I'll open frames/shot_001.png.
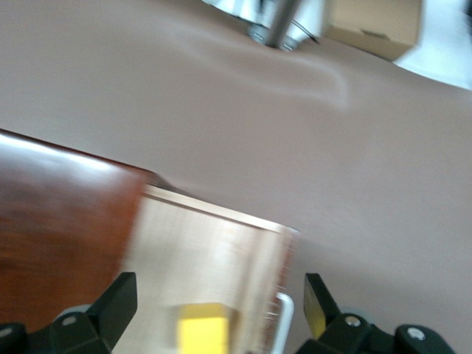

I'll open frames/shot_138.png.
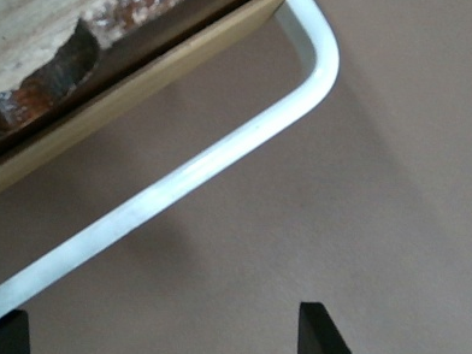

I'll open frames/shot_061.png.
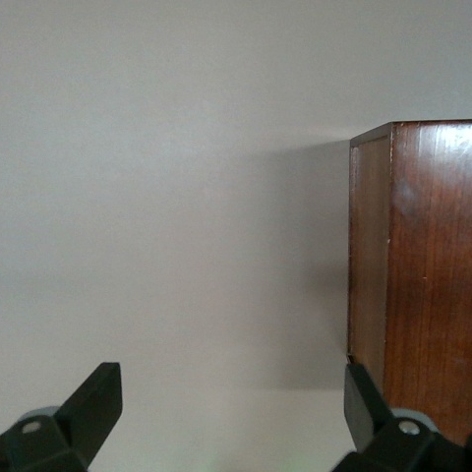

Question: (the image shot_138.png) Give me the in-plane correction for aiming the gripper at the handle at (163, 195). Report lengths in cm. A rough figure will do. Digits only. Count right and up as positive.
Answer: [0, 5]

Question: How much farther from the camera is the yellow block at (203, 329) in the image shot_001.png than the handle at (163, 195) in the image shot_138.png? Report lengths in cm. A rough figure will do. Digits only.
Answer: 19

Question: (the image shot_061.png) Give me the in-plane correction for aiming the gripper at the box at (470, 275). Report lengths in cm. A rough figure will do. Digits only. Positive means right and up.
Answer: [22, 1]

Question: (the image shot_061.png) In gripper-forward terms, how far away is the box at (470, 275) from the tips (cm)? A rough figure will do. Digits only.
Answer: 21

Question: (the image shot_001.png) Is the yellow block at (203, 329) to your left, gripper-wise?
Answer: Yep

